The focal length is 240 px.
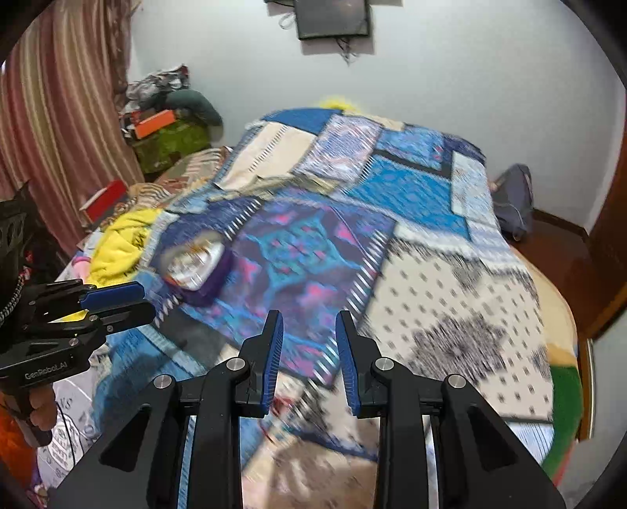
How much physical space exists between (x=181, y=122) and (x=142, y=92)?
0.421 metres

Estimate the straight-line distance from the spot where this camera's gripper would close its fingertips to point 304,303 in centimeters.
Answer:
13.4

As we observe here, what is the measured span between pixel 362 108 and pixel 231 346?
1.430 m

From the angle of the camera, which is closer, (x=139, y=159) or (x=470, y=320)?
(x=470, y=320)

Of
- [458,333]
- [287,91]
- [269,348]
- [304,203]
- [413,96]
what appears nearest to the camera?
[269,348]

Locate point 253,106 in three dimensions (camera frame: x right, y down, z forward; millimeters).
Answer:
(-356, -1035, 1381)

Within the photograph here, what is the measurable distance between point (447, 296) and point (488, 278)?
64mm

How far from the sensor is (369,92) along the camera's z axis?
110.6 centimetres

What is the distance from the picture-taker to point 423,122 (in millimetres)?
1114

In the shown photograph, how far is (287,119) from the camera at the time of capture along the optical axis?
679 millimetres

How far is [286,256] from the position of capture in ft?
0.984

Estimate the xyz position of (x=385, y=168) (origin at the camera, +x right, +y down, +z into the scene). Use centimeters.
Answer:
(20.3, -23.1, 56.0)

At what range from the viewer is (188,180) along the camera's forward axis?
956 mm

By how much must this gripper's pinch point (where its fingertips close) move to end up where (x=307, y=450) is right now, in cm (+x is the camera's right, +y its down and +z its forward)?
(0.0, 12.0, 2.3)

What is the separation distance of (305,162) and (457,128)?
1.096m

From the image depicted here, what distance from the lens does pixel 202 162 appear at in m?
1.015

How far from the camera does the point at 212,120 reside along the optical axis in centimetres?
146.6

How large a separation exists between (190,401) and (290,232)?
0.891 feet

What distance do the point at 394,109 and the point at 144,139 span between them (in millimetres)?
1618

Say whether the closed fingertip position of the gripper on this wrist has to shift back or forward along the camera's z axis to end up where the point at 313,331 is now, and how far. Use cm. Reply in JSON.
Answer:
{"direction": "forward", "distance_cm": 11.5}

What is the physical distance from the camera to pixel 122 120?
1.192m

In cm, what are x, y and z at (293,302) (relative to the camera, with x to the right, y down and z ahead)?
(-1.3, 4.8, 26.3)

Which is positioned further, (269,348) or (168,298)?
(168,298)

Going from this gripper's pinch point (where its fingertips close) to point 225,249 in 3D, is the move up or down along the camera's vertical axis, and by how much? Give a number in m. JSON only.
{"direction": "up", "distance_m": 0.049}

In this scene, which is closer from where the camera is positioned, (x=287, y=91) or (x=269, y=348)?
(x=269, y=348)

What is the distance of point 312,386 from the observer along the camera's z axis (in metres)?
0.197

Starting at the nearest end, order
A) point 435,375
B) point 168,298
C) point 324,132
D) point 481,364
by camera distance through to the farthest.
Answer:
1. point 481,364
2. point 435,375
3. point 168,298
4. point 324,132
